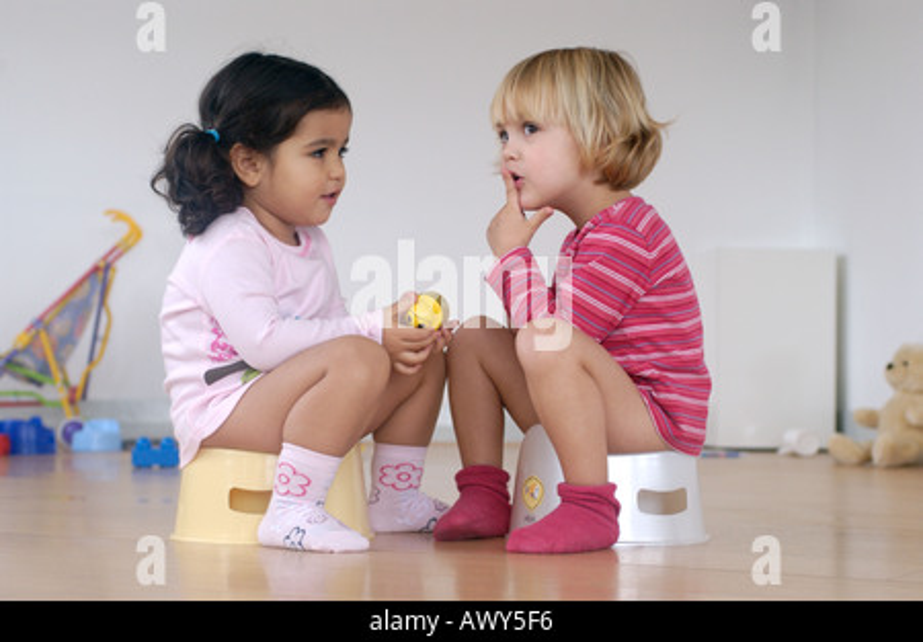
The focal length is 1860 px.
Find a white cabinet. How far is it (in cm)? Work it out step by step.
Position in the image: (770, 343)
Opposite edges: (766, 249), (774, 448)
Apparent size = √((774 − 766)² + (448 − 249)²) = 199 px
Actual size ≈ 48.6 cm
Distance = focal length × actual size ÷ apparent size = 1860 × 48.6 ÷ 199 = 454.3 cm
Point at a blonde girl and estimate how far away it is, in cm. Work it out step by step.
Position in the image: (587, 312)
Opposite edges: (558, 550), (591, 50)
Apparent size = √((591 − 558)² + (550 − 50)²) = 501 px
Actual size ≈ 61.7 cm
Distance = focal length × actual size ÷ apparent size = 1860 × 61.7 ÷ 501 = 229.1 cm
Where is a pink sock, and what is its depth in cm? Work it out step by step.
Position in the image: (573, 524)
Opposite edges: (509, 550), (618, 503)
Apparent size = √((618 − 509)² + (550 − 503)²) = 119 px
Actual size ≈ 13.7 cm
Distance = focal length × actual size ÷ apparent size = 1860 × 13.7 ÷ 119 = 214.1 cm
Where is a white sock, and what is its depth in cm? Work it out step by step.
Position in the image: (306, 505)
Opposite edges: (288, 444), (318, 550)
Apparent size = √((318 − 288)² + (550 − 444)²) = 110 px
Actual size ≈ 12.9 cm
Distance = focal length × actual size ÷ apparent size = 1860 × 12.9 ÷ 110 = 218.1 cm
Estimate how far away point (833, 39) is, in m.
4.699
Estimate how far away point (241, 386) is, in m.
2.268
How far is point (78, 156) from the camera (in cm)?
470.3
